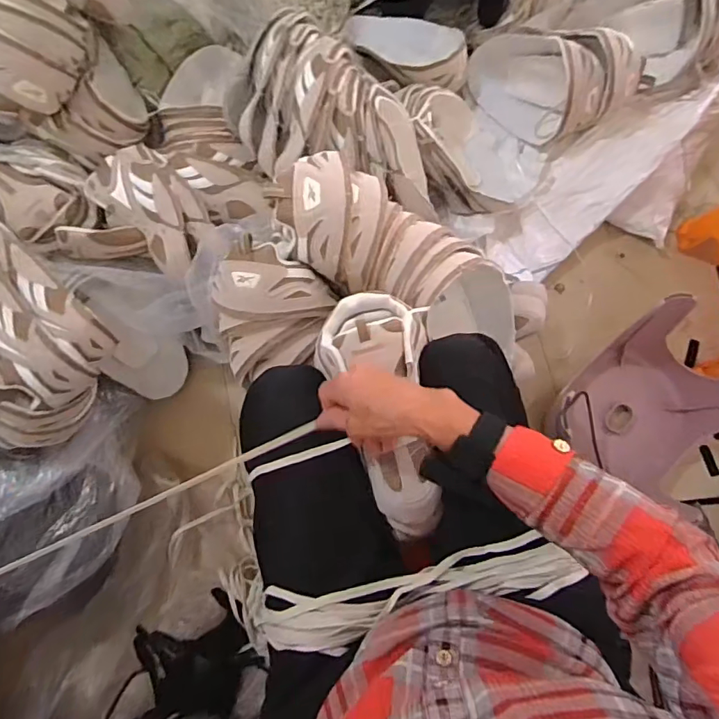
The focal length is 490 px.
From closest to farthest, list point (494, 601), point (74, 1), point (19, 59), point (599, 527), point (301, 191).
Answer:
1. point (599, 527)
2. point (494, 601)
3. point (301, 191)
4. point (19, 59)
5. point (74, 1)

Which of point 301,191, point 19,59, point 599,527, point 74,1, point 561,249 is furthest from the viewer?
point 561,249

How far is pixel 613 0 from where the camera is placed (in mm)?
878

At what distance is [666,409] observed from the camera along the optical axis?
0.893 metres

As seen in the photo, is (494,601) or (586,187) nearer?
(494,601)

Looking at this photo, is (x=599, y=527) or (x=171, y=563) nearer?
(x=599, y=527)

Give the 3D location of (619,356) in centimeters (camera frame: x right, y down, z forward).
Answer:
(46.8, -0.6, 87.7)

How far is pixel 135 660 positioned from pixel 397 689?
25.16 inches

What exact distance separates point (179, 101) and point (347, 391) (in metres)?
0.781

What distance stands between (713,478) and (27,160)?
4.235 feet

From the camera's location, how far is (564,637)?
415 millimetres

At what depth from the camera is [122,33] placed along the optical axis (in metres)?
0.846

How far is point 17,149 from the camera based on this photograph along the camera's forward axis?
0.779 metres

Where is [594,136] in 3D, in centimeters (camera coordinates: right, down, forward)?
(45.5, -43.1, 94.1)

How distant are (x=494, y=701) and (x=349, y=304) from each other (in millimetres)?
392

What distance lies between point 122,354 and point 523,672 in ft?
2.429

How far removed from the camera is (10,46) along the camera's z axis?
25.93 inches

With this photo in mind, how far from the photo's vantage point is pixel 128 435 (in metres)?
0.802

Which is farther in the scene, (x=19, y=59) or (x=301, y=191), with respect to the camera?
(x=19, y=59)

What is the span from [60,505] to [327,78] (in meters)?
0.751

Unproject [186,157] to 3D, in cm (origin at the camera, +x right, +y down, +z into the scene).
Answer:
(-27.8, -32.4, 78.0)

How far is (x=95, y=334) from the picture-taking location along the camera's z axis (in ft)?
2.145

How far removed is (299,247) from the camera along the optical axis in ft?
1.897
